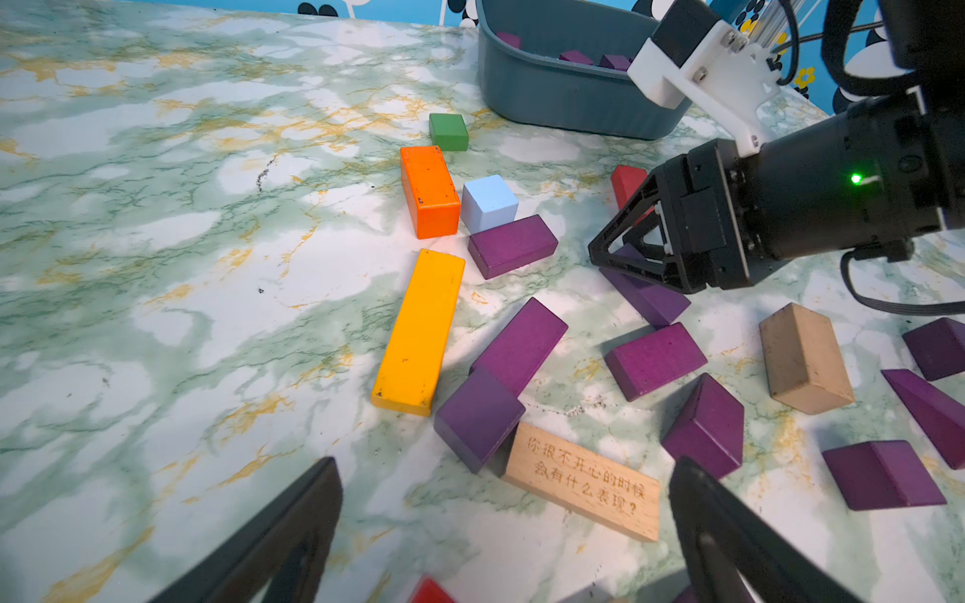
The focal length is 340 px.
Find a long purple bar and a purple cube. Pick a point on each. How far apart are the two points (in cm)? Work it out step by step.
Long purple bar: pixel (510, 245), depth ≈ 23.6 cm
Purple cube: pixel (480, 413), depth ≈ 15.7 cm
Gap across the image ≈ 8.3 cm
Depth gap = 23.6 - 15.7 = 7.9 cm
Distance = √(gap across the image² + depth gap²) = √(8.3² + 7.9²) = 11.5 cm
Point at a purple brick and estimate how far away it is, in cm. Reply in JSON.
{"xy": [882, 478], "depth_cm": 18.3}
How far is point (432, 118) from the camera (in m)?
0.30
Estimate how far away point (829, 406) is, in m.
0.21
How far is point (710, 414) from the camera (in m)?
0.19
